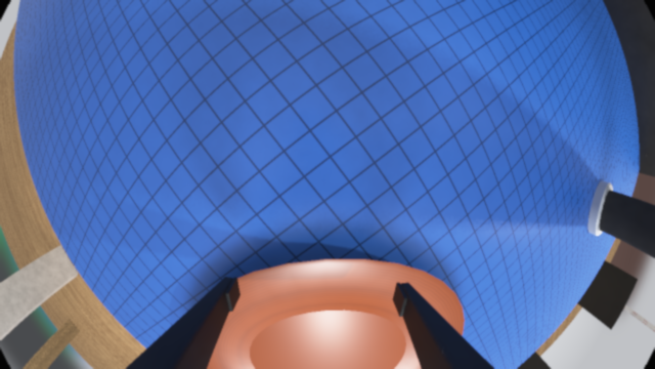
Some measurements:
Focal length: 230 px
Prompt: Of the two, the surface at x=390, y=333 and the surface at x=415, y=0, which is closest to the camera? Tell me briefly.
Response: The surface at x=415, y=0 is closer.

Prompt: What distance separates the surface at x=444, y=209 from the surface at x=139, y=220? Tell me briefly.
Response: 9.2 inches

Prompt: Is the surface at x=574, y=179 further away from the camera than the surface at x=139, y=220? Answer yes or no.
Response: Yes

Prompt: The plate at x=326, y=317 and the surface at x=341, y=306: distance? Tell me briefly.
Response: Approximately 0.6 inches.

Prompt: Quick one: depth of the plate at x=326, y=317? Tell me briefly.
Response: Depth: 6.2 inches.

